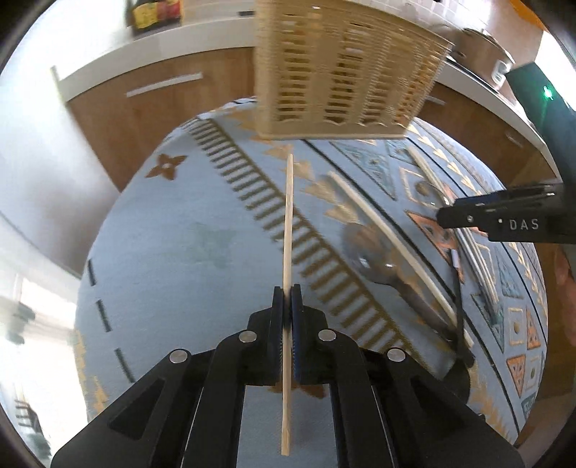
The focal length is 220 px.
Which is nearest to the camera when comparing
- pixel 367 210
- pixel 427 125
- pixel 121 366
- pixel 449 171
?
pixel 121 366

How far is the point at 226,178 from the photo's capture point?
6.92 inches

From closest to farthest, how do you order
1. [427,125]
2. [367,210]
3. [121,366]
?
[121,366] < [367,210] < [427,125]

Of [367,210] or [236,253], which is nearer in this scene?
[236,253]

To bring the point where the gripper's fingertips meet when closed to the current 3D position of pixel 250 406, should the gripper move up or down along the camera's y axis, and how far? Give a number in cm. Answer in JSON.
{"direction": "down", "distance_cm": 6.5}

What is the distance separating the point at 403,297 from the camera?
0.140 meters

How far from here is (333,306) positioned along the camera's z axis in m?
0.136

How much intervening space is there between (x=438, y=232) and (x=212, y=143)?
0.757ft

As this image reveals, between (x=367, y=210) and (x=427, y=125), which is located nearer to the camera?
(x=367, y=210)

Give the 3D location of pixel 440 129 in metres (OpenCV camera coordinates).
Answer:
(0.372, -0.267, 0.394)

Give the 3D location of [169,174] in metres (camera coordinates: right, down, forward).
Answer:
(-0.108, -0.059, 0.175)

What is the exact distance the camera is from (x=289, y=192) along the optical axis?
0.163 meters

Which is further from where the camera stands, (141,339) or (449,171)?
(449,171)

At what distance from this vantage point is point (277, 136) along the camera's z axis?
199 mm

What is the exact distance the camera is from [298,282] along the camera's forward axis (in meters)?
0.141

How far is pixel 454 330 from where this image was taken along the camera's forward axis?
0.421 ft

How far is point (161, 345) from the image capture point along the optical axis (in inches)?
4.50

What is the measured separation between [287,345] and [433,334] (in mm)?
110

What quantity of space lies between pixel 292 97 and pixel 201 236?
0.137 metres

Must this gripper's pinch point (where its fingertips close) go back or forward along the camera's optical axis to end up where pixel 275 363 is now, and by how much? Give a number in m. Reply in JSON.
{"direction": "back", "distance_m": 0.064}

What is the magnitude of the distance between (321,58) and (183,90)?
26.7 cm

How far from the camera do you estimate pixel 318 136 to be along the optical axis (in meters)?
0.203

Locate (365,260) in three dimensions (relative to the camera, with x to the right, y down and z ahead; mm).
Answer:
(55, 15, 152)

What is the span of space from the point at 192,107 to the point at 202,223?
0.283 m

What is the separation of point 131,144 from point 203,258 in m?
0.387

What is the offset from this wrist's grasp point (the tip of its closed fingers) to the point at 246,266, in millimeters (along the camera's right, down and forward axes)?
(-27, -16, 13)

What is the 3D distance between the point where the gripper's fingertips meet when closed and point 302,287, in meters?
0.014
